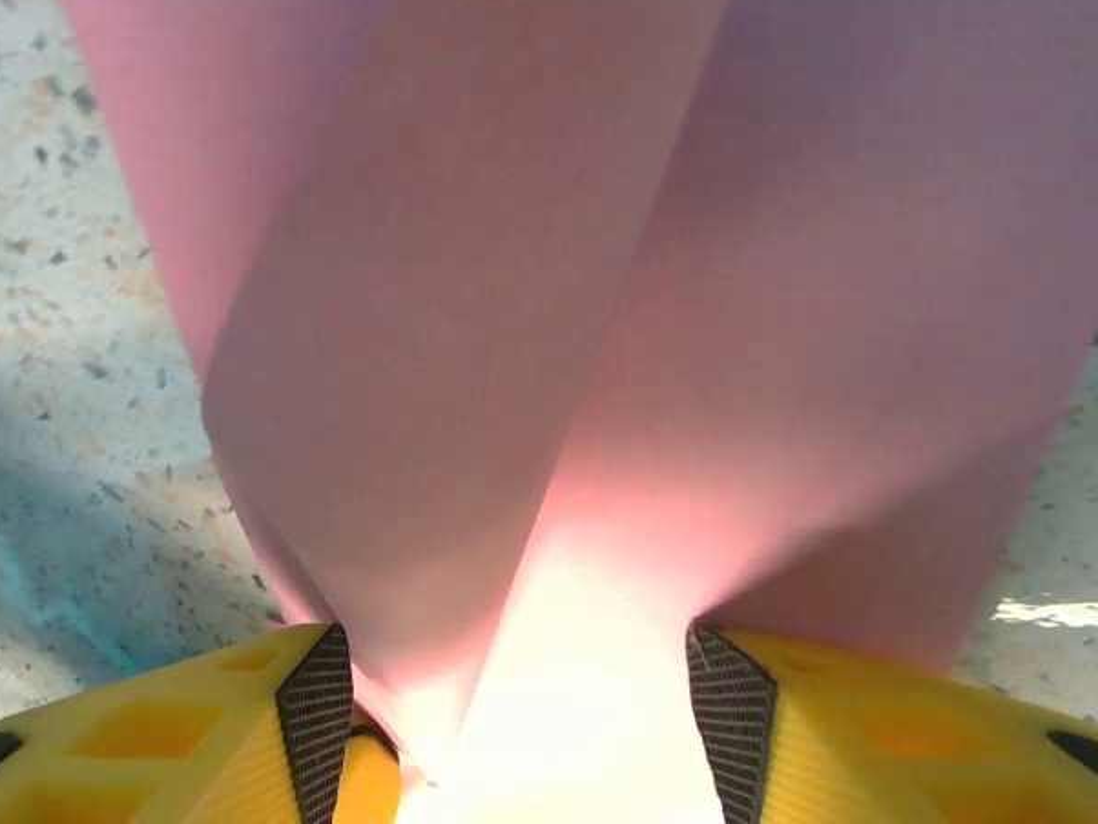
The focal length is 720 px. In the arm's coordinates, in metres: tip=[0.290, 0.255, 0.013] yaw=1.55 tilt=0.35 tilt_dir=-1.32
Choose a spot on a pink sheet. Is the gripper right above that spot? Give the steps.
Pink sheet: pixel (845, 345)
Spot straight below the gripper: (543, 619)
Gap right in the image ~ 0.029 m
Gap up in the image ~ 0.048 m
Image right, in the arm's axes = (cos(yaw), sin(yaw)) = (cos(1.55), sin(1.55)) = (0.021, 1.000)
Image up, in the arm's axes = (-sin(yaw), cos(yaw)) = (-1.000, 0.021)
Move = gap right * image right + gap up * image up = 0.029 * (0.021, 1.000) + 0.048 * (-1.000, 0.021) = (-0.047, 0.030) m
Goal = tip + move = (0.290, 0.255) + (-0.047, 0.030) = (0.243, 0.285) m
Length of the move = sqrt((-0.047)**2 + 0.030**2) = 0.056 m
Lined up (within 0.02 m)? 0.056 >= 0.02, so no
